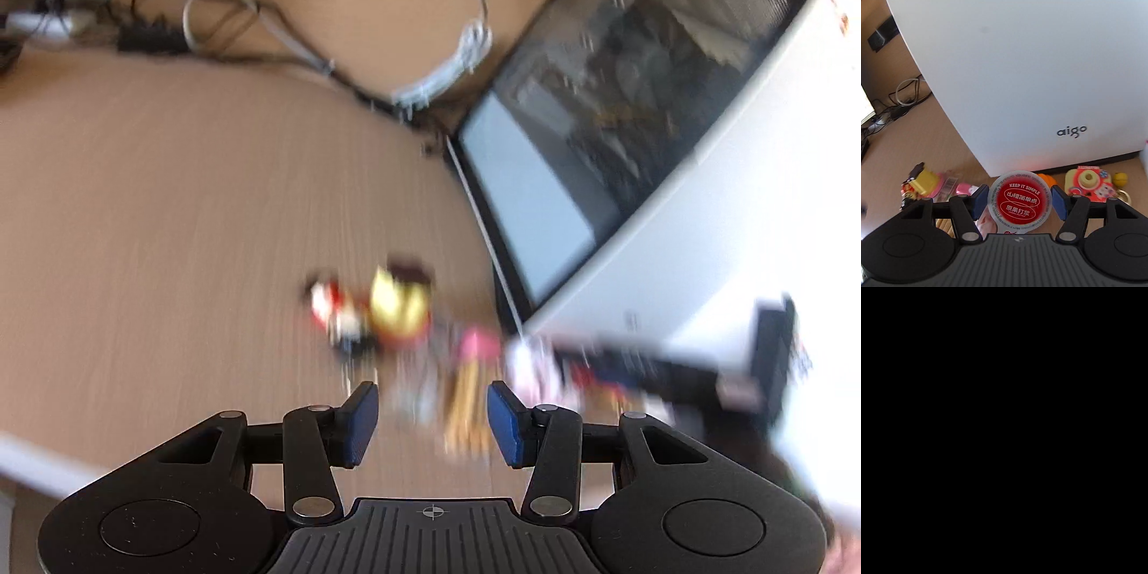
farthest of the surface at <1116, 266> and the surface at <1142, 71>	The surface at <1142, 71>
farther of the surface at <1003, 81> and the surface at <933, 241>	The surface at <1003, 81>
the surface at <973, 73> observed depth	0.145 m
